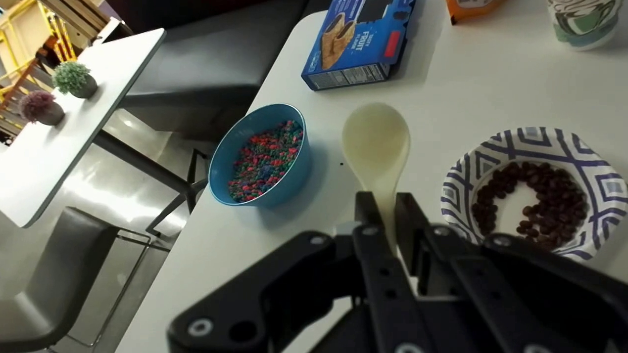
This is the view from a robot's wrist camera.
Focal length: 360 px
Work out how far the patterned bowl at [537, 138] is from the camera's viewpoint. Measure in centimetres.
Approx. 36 cm.
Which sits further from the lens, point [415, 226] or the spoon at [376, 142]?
The spoon at [376, 142].
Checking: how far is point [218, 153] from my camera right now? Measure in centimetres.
Approx. 58 cm.
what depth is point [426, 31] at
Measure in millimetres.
Approx. 561 mm.
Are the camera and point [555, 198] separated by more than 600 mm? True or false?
False.
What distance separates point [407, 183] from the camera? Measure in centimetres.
Approx. 45 cm.
